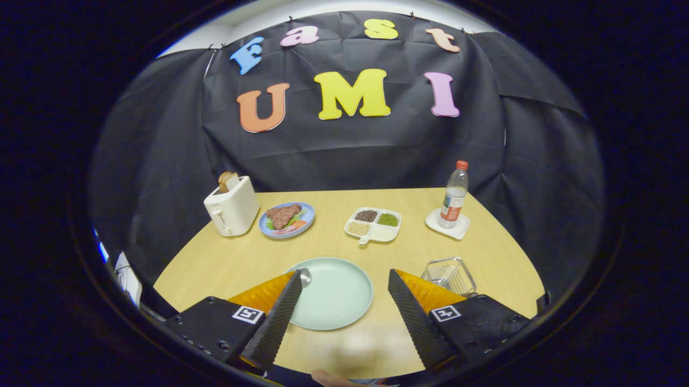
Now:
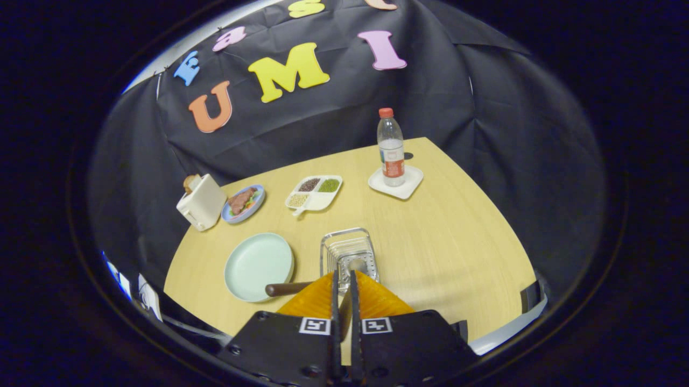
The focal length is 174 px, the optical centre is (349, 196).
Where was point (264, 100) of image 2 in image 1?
[321, 116]
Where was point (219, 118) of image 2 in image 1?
[268, 121]
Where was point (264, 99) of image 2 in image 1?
[321, 115]
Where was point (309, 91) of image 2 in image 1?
[367, 120]
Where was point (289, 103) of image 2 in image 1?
[345, 127]
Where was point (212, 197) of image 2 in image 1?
[247, 202]
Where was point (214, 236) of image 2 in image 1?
[245, 247]
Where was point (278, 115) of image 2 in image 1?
[330, 136]
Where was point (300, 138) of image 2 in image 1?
[348, 165]
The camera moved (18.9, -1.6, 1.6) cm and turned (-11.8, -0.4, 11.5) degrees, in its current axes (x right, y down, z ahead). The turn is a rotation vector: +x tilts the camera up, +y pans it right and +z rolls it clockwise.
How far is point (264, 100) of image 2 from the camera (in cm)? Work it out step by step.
Same point in image 1: (321, 116)
Lens distortion: too large to triangulate
Estimated depth ≈ 65.6 cm
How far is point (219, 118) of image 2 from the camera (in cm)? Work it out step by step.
Same point in image 1: (268, 121)
Lens distortion: too large to triangulate
Estimated depth ≈ 65.5 cm
